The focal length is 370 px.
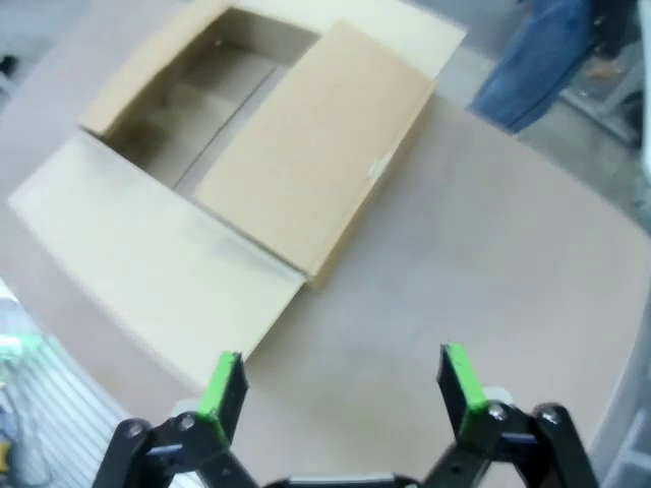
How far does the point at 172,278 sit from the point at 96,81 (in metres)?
0.466

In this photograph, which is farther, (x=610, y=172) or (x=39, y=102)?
(x=610, y=172)

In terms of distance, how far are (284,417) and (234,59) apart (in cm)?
49.8

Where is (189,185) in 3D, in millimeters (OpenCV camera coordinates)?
(-176, -88, 447)

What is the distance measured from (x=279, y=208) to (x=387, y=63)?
187mm

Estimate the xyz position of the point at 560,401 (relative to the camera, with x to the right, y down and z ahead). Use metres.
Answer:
(0.290, 0.183, 0.365)

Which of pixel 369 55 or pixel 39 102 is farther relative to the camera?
pixel 39 102

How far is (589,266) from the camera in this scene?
0.402 m

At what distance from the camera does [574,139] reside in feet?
4.591

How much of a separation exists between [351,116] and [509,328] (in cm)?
29.6

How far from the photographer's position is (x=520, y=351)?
384 millimetres

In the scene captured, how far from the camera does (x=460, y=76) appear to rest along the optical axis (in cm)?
149.9

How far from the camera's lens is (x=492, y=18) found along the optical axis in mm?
1385

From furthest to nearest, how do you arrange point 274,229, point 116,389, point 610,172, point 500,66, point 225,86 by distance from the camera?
point 610,172
point 500,66
point 225,86
point 116,389
point 274,229

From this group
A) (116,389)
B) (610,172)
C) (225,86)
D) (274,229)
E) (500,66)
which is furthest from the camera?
(610,172)

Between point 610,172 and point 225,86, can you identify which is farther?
point 610,172

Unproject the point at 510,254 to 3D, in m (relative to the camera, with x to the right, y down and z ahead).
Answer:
(0.224, 0.001, 0.411)

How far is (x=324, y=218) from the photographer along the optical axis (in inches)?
12.49

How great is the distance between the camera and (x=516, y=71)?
2.772 ft

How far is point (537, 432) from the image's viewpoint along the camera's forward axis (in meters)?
0.082

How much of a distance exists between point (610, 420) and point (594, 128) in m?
1.660

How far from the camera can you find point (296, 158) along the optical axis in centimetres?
31.4

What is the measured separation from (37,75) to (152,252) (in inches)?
24.62
